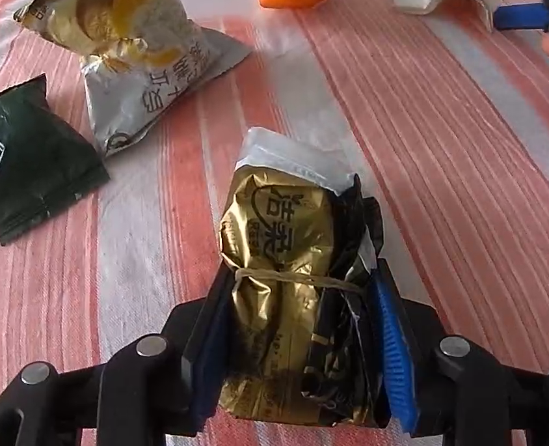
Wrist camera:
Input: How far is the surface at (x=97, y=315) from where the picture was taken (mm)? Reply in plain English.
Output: The camera sees the surface at (x=97, y=315) at a depth of 120 mm.
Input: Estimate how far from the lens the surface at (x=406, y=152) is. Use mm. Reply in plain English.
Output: The surface at (x=406, y=152) appears at a camera distance of 160 mm.
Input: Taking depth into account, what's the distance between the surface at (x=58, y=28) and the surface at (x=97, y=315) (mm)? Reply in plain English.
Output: The Euclidean distance from the surface at (x=58, y=28) to the surface at (x=97, y=315) measures 104 mm.
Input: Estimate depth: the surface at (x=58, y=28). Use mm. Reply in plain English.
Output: From the viewpoint of this photo, the surface at (x=58, y=28) is 119 mm away.
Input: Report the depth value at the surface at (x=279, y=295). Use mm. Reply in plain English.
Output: The depth at the surface at (x=279, y=295) is 99 mm.
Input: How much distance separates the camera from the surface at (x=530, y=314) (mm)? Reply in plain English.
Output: The depth at the surface at (x=530, y=314) is 120 mm.
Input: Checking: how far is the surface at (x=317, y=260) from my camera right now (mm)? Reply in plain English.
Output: The estimated depth of the surface at (x=317, y=260) from the camera is 100 mm.
